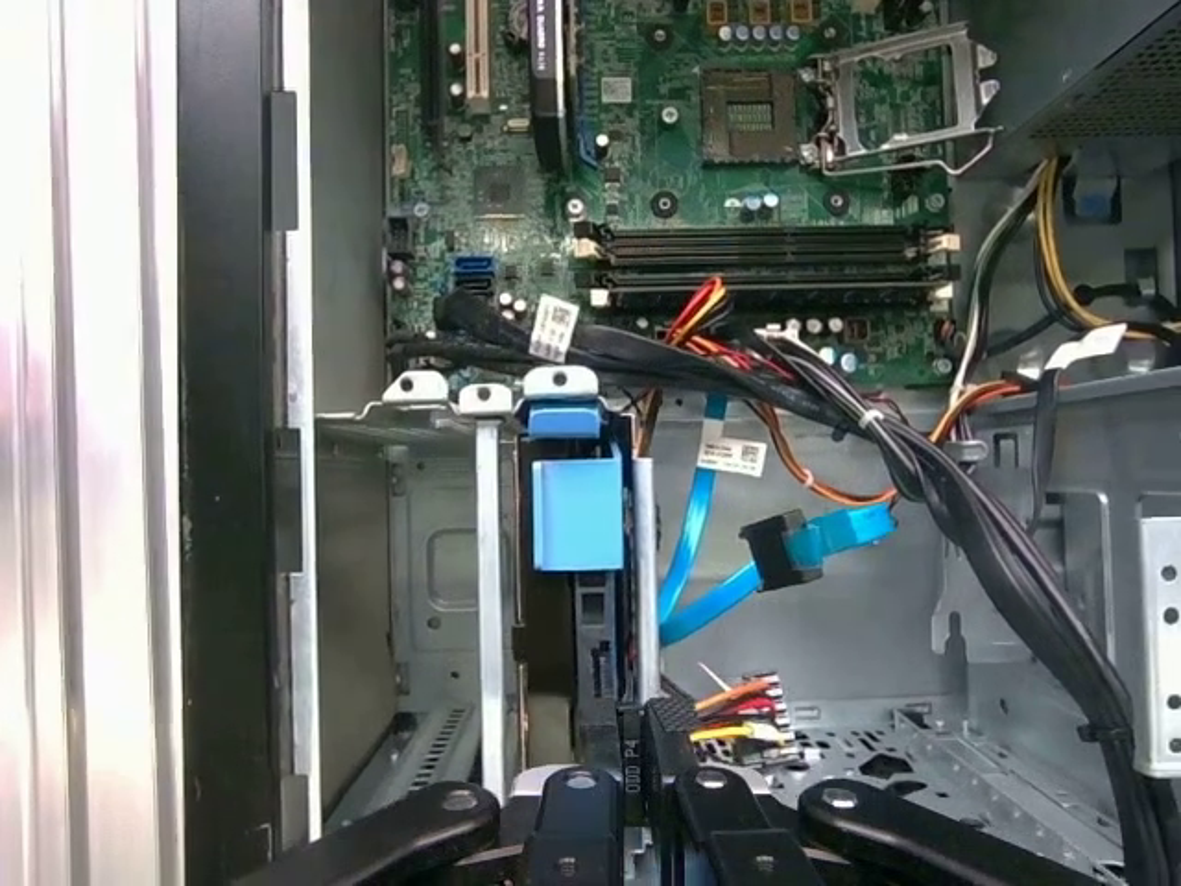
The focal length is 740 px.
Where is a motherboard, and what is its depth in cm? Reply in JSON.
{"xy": [600, 155], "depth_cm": 31.6}
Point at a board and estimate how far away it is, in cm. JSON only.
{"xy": [469, 185], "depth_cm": 31.5}
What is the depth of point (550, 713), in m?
0.176
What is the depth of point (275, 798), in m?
0.156
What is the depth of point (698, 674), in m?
0.328
